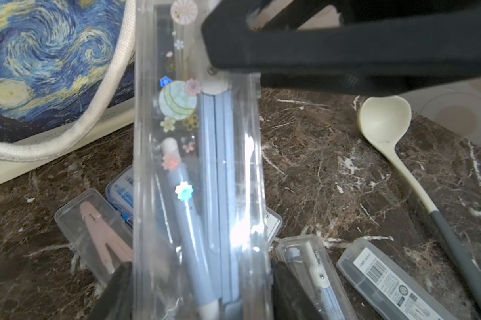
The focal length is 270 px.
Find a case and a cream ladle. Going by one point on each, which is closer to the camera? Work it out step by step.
Case: pixel (203, 317), depth ≈ 7.9 cm
Cream ladle: pixel (385, 112), depth ≈ 38.0 cm
Compare the depths: 7.9 < 38.0
Answer: case
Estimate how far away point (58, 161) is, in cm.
31.4
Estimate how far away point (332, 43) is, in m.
0.066
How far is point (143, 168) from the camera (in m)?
0.089
